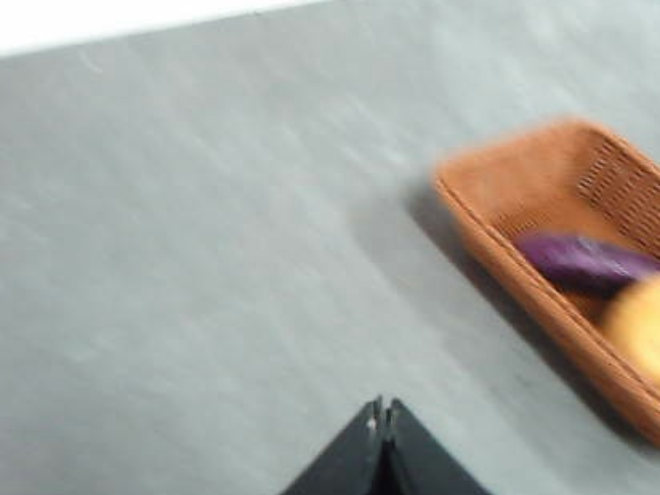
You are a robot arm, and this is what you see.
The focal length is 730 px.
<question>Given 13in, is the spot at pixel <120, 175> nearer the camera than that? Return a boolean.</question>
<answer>false</answer>
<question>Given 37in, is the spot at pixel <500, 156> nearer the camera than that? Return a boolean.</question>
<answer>true</answer>
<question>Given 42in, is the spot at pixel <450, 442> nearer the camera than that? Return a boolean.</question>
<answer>true</answer>
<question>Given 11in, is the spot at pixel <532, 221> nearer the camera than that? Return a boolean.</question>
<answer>false</answer>
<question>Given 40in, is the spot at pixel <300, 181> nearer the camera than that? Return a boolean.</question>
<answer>true</answer>
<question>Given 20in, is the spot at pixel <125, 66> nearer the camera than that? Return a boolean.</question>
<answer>false</answer>
